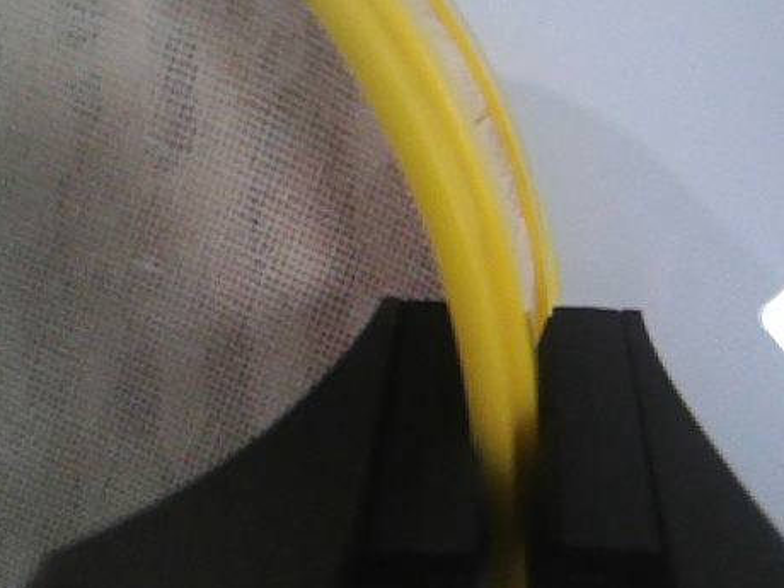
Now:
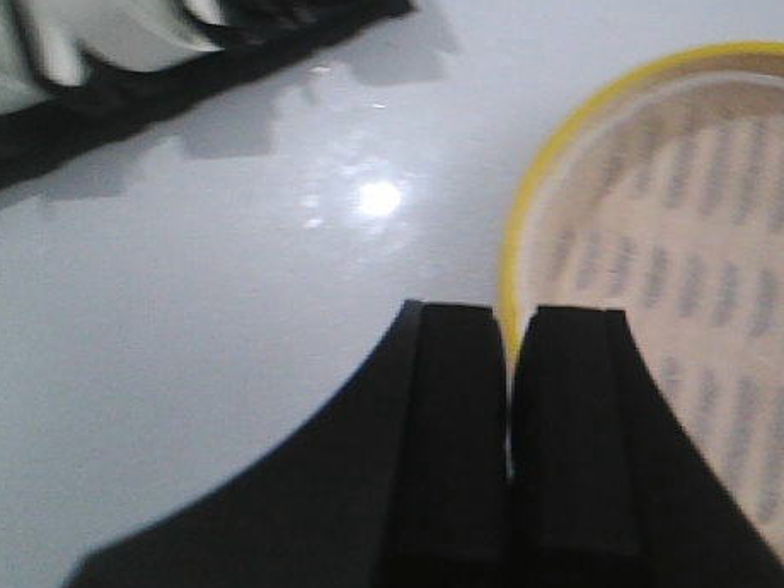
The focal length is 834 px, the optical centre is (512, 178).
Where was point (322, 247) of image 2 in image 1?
out of view
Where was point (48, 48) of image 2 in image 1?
out of view
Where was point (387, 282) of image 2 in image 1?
out of view
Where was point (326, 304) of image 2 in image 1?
out of view
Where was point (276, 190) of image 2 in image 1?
out of view
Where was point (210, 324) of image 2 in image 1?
out of view
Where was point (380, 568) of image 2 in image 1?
on the gripper
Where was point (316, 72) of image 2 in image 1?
out of view
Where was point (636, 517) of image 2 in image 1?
on the gripper
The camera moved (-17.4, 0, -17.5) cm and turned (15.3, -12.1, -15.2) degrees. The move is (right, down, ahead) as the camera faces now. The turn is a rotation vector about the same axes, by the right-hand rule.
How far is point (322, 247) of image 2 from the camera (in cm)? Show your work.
In image 1: out of view, so can't triangulate
Estimated depth ≈ 49.3 cm
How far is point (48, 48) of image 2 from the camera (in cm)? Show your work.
In image 1: out of view, so can't triangulate
Estimated depth ≈ 50.9 cm
